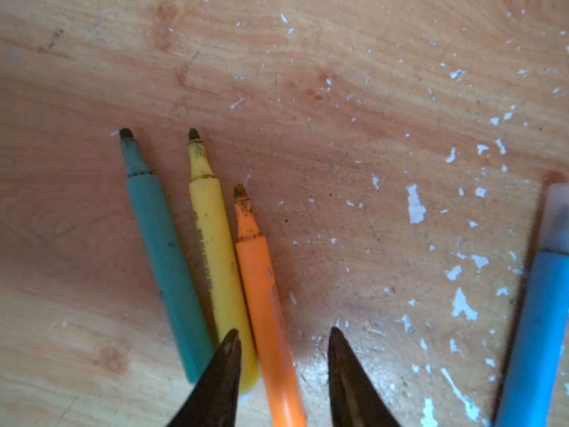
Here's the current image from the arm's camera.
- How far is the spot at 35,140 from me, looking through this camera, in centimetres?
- About 12.2 cm from the camera.
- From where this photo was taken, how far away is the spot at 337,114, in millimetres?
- Approximately 131 mm.
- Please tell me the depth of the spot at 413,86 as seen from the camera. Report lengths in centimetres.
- 13.4 cm.
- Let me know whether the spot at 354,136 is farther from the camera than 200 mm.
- no
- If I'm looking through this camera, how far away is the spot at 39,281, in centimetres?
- 12.1 cm from the camera.
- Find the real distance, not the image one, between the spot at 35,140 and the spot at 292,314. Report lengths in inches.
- 6.3 in or so.
